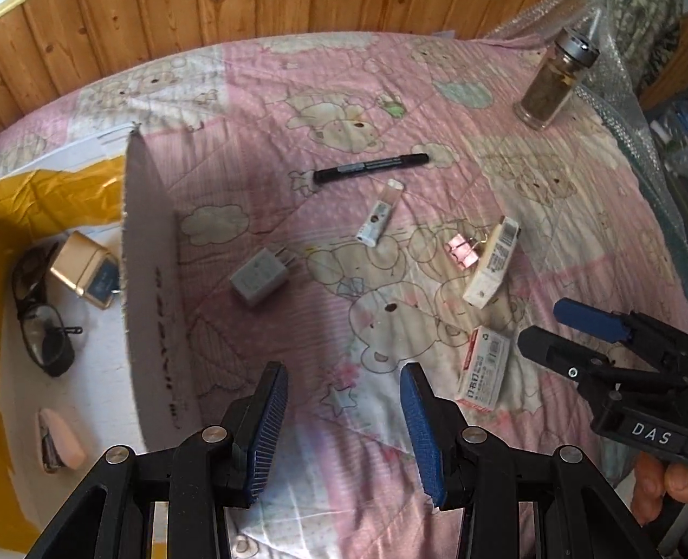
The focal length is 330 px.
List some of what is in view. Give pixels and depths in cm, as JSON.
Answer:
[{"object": "bed", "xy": [259, 89], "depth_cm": 37.3}]

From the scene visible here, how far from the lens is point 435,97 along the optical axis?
0.42 meters

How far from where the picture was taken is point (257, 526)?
0.663 feet

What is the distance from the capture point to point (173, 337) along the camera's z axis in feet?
0.67

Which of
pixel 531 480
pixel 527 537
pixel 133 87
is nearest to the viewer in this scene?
pixel 531 480

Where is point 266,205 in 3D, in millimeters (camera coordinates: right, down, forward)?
(-74, -72, 312)

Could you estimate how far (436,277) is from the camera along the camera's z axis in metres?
0.31

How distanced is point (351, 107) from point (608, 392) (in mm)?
398

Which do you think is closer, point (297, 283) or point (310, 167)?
point (297, 283)

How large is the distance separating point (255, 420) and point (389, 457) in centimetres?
19.5

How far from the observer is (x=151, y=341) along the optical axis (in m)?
0.16

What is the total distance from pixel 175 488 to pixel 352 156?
349mm

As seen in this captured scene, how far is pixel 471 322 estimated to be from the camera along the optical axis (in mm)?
294

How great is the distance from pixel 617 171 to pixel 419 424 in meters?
0.66

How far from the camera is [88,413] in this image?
210mm

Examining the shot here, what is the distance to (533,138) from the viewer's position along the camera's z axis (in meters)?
0.43

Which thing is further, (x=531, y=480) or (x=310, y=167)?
(x=310, y=167)

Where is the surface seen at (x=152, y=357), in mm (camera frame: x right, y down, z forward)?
(-104, 42, 156)
